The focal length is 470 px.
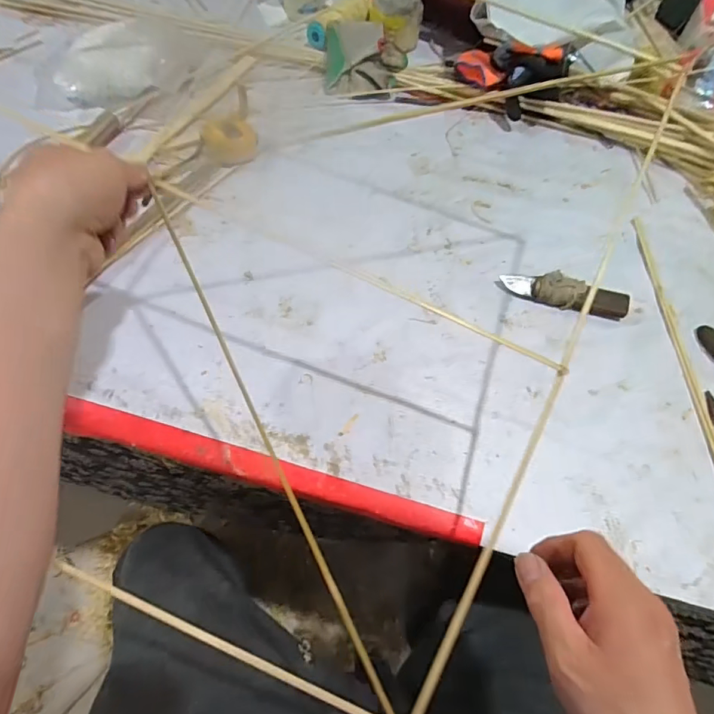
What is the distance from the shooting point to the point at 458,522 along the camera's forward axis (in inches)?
16.63

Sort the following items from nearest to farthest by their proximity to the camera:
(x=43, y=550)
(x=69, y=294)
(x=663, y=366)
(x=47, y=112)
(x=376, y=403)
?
(x=43, y=550), (x=69, y=294), (x=376, y=403), (x=663, y=366), (x=47, y=112)

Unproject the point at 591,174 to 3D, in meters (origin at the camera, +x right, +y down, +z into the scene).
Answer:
(0.357, -0.278, 0.712)

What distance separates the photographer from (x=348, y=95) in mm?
772

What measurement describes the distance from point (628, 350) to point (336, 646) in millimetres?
857

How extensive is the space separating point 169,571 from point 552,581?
0.461m

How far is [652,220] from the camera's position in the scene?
0.650 meters

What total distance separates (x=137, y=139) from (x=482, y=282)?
0.543m

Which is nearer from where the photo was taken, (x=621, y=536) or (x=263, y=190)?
(x=621, y=536)

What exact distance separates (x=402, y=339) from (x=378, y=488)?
0.565ft

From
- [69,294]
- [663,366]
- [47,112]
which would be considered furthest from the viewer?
[47,112]

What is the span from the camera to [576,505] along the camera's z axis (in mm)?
438

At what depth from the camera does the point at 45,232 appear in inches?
10.26

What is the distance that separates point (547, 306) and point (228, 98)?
1.855 ft

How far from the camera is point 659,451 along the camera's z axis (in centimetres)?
47.7

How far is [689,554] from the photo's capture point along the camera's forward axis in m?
0.425

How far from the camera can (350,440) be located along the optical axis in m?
0.457

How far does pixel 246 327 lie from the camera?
517mm

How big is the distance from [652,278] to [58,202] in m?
0.644

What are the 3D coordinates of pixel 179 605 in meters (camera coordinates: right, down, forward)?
(-0.207, 0.290, 0.546)

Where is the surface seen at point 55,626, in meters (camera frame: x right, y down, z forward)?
(-0.638, 0.570, 0.989)

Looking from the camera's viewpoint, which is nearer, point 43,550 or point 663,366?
point 43,550

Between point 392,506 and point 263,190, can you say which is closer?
point 392,506
